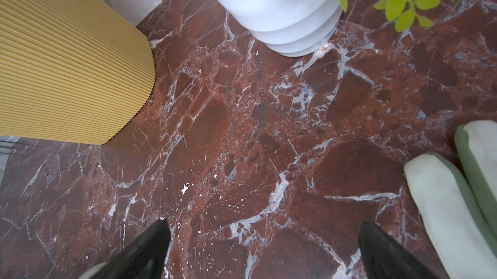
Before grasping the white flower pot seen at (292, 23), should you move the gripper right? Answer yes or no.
yes
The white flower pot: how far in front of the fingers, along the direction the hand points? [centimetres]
about 12.0 centimetres
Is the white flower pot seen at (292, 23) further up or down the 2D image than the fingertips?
up
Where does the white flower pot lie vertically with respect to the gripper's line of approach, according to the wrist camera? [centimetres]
up by 8.0 centimetres
